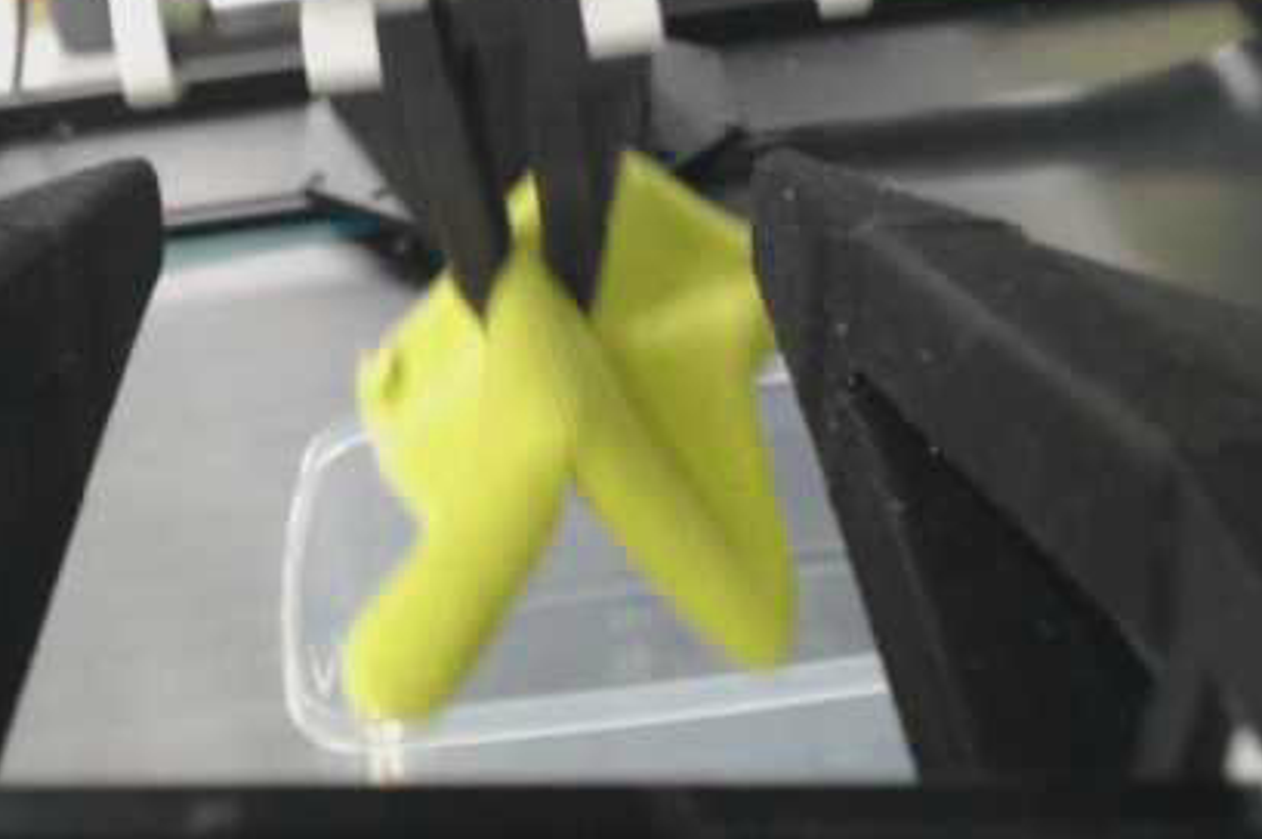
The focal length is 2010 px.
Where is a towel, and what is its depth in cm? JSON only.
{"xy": [569, 427], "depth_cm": 33.2}
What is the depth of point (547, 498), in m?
0.329
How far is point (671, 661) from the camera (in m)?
0.536
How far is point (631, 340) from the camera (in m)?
0.354
